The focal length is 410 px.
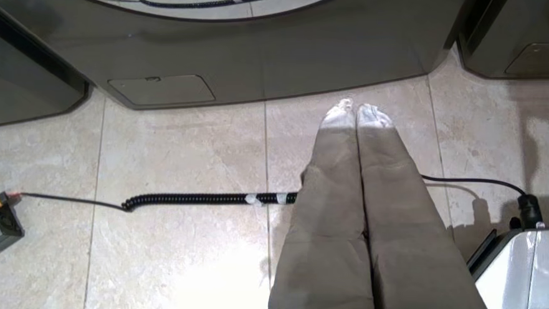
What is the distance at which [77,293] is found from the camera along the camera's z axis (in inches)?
30.88

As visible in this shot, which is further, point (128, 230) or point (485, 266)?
point (128, 230)

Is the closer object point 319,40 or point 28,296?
point 319,40

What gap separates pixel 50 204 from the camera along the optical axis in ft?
2.766

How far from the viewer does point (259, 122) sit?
32.83 inches

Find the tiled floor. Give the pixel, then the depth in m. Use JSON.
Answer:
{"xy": [180, 263], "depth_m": 0.771}

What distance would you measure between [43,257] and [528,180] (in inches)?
36.13

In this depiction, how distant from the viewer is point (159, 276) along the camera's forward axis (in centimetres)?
77.0

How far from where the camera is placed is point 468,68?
2.554ft

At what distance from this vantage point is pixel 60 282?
0.796 m

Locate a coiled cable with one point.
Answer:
(192, 199)

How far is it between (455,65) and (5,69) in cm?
81.9

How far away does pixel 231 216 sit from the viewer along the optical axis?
78.3 cm

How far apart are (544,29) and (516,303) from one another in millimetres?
427

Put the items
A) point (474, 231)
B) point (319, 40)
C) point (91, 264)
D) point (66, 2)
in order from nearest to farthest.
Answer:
point (66, 2) → point (319, 40) → point (474, 231) → point (91, 264)

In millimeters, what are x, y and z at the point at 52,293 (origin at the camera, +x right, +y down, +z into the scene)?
(-397, 249, 792)

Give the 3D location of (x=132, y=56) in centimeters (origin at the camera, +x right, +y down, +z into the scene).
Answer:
(-21.4, -15.0, 64.8)

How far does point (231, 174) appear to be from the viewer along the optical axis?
2.653 feet

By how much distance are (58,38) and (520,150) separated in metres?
0.798
